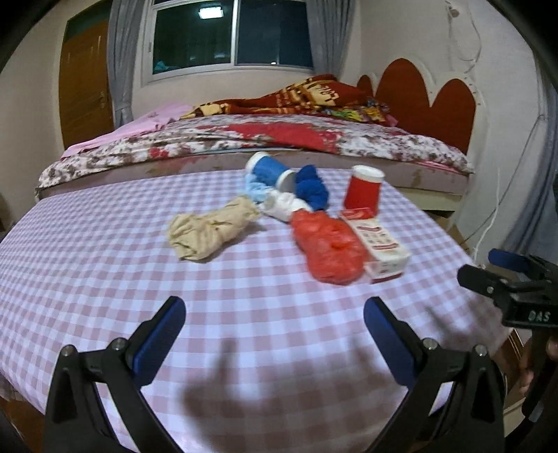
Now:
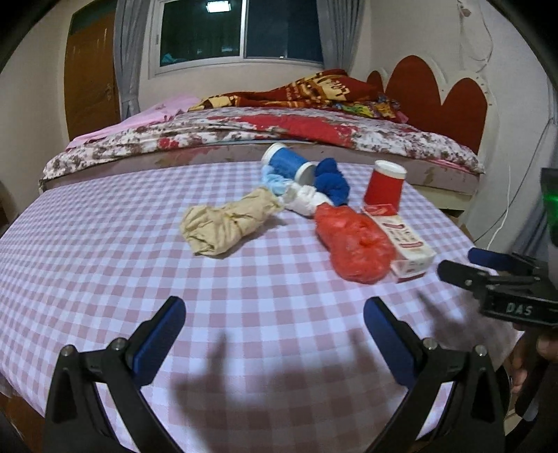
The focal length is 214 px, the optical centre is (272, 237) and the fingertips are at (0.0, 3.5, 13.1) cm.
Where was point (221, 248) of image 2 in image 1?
[203, 254]
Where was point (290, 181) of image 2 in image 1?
[270, 188]
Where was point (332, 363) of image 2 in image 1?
[314, 362]
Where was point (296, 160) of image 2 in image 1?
[278, 168]
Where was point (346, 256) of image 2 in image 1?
[318, 259]
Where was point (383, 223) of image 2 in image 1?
[358, 227]
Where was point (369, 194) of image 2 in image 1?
[348, 199]
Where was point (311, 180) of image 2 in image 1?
[292, 187]
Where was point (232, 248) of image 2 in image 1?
[214, 253]
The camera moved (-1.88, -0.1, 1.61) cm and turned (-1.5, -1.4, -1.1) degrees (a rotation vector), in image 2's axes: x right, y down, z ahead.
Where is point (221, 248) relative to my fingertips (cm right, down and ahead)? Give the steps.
Same point in image 1: (203, 254)
Lens distortion: too large to triangulate
Depth by eye ≈ 22.0 cm
Right of the camera ≈ -5.4 cm
Down from the camera ≈ 1.2 cm
Offset = (right, down, depth) - fingertips = (-5.4, 1.2, 22.0) - (0.0, 3.5, 13.1) = (-5.4, -2.3, 8.9) cm
Between the fingers? no
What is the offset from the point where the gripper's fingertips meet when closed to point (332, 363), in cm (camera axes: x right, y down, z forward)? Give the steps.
Same point in image 1: (314, 362)
Lens distortion: too large to triangulate
Depth by eye ≈ 13.8 cm
Right of the camera ≈ 4.6 cm
Down from the camera ≈ 9.6 cm
Offset = (right, down, depth) - fingertips = (4.6, 9.6, 13.8) - (0.0, 3.5, 13.1) = (4.6, 6.1, 0.7) cm
Between the fingers? no
